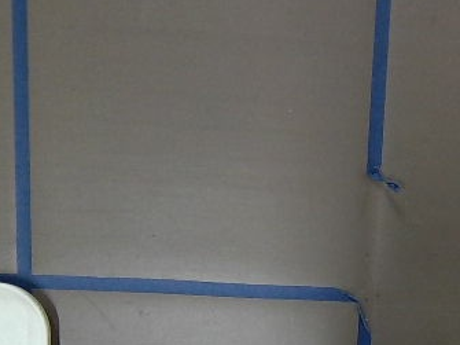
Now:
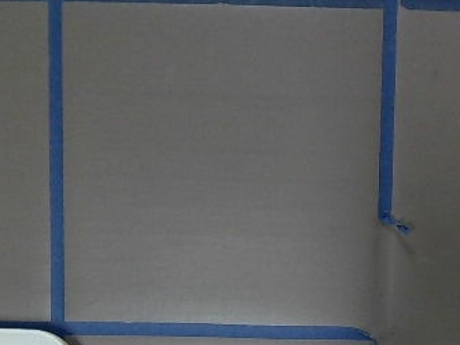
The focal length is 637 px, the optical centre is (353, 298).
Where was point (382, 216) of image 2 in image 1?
[371, 172]
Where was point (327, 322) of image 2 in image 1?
[310, 282]
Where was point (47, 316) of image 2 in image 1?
[13, 269]
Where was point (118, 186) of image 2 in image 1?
[89, 131]
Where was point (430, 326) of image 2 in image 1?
[417, 289]
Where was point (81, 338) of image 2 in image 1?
[50, 293]
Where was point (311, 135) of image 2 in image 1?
[297, 82]
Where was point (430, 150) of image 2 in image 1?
[424, 103]
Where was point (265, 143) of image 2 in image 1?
[248, 89]
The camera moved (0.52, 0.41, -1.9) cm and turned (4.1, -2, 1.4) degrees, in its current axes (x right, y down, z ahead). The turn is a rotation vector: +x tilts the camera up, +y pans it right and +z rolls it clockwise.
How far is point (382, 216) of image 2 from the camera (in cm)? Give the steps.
In image 1: (371, 172)
Lens distortion: small
Corrected for the turn = (371, 172) rotated by (-4.1, 2, -1.4) degrees = (390, 218)
Disparity in x = 390 - 382 = 8 px, too small to triangulate
Depth by eye ≈ 46.9 cm
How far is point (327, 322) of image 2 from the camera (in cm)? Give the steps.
In image 1: (310, 282)
Lens distortion: small
Corrected for the turn = (310, 282) rotated by (-4.1, 2, -1.4) degrees = (332, 328)
Disparity in y = 328 - 322 = 6 px, too small to triangulate
Depth by eye ≈ 47.4 cm
